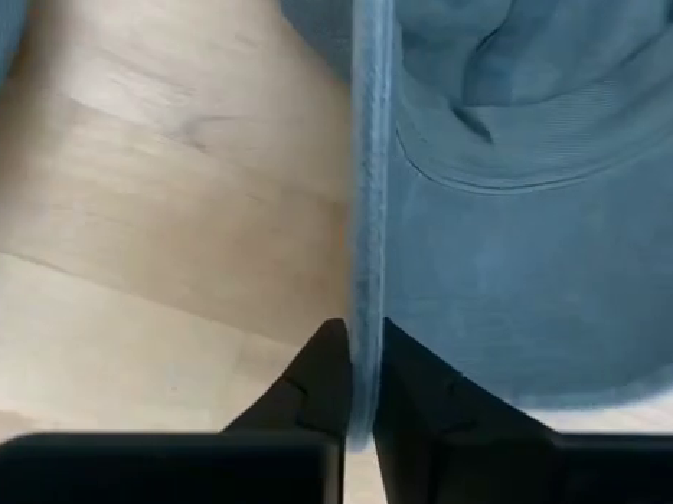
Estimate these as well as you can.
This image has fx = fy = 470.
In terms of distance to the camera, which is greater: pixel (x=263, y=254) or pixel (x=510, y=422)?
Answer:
Between pixel (x=263, y=254) and pixel (x=510, y=422), the greater distance from the camera belongs to pixel (x=263, y=254).
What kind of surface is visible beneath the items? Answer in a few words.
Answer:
Light wooden surface
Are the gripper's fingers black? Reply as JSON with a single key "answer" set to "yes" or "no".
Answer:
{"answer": "yes"}
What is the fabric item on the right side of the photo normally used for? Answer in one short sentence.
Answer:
It is normally worn on the head, often to shade the face from the sun.
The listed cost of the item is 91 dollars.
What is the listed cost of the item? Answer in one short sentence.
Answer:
The listed cost is 91 dollars.
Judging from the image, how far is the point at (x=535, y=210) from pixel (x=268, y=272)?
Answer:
Measured in 3D, the distance from the point at (x=535, y=210) to pixel (x=268, y=272) is 8.5 cm.
